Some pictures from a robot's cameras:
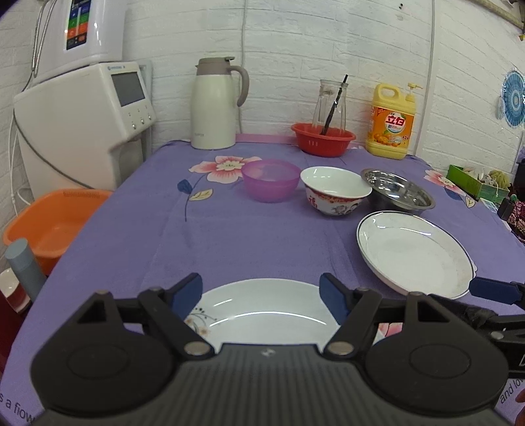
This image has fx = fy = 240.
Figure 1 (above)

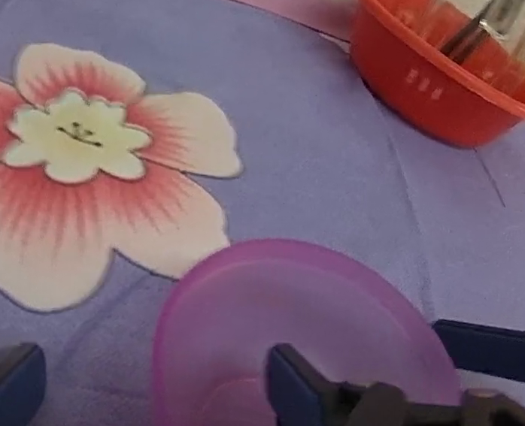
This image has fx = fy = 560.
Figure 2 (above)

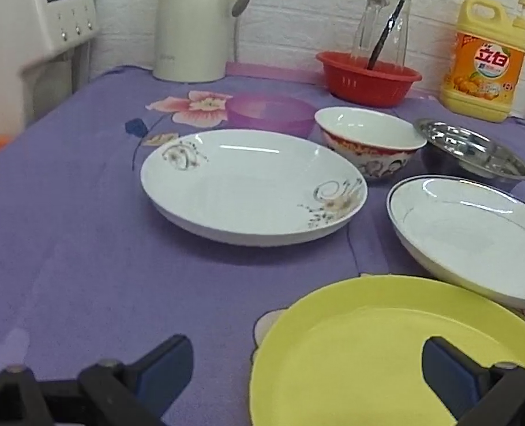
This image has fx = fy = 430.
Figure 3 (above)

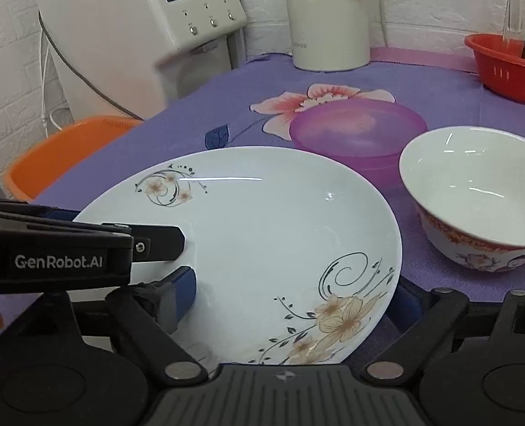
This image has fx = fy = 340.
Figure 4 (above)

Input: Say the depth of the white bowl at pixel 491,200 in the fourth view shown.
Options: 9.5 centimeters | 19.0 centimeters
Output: 19.0 centimeters
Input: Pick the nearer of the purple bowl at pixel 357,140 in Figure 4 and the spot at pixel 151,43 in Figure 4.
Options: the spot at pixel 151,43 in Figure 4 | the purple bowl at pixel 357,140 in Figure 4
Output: the purple bowl at pixel 357,140 in Figure 4
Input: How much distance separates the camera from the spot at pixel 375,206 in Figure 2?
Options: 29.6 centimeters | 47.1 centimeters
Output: 29.6 centimeters
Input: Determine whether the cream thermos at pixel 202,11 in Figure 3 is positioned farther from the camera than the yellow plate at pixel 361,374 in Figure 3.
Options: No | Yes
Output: Yes
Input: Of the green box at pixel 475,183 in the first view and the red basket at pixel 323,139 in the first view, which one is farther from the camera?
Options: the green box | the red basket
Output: the green box
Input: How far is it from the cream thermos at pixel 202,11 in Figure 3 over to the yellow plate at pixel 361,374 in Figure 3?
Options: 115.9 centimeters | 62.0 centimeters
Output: 62.0 centimeters
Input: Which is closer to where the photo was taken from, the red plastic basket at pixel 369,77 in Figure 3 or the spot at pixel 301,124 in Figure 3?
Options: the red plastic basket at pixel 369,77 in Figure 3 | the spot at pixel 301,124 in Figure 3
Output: the spot at pixel 301,124 in Figure 3
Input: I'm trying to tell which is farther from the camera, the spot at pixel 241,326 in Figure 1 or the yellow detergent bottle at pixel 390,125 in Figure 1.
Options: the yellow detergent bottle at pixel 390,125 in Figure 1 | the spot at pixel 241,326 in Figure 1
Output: the yellow detergent bottle at pixel 390,125 in Figure 1
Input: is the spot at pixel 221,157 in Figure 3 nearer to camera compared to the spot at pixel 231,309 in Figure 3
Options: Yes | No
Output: No
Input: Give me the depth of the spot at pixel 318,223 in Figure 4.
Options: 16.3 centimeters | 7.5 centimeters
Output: 16.3 centimeters
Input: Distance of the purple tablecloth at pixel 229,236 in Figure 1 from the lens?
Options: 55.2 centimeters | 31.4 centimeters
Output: 31.4 centimeters
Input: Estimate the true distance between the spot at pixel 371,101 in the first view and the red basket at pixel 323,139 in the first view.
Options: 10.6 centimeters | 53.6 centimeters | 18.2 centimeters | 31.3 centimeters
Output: 31.3 centimeters
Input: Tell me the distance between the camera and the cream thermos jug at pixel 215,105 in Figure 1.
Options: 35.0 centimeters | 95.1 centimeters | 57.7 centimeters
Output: 57.7 centimeters
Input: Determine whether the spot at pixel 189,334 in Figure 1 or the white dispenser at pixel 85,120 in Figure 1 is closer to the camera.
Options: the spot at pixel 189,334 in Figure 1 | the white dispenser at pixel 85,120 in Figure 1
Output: the spot at pixel 189,334 in Figure 1
